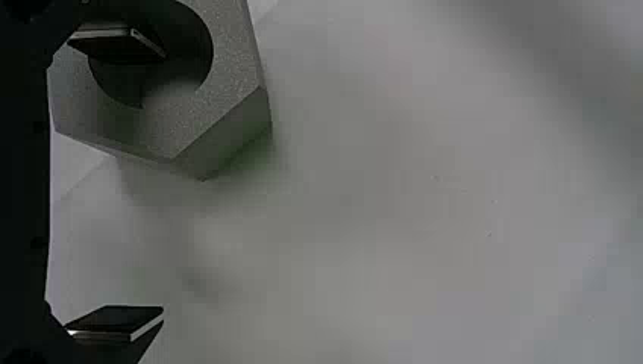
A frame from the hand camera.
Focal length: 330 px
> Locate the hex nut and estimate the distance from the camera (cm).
<228, 76>, 14.1 centimetres
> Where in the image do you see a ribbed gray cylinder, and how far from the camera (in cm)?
not found
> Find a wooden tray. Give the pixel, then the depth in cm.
not found
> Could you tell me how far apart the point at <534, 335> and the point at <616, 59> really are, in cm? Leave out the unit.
18.6
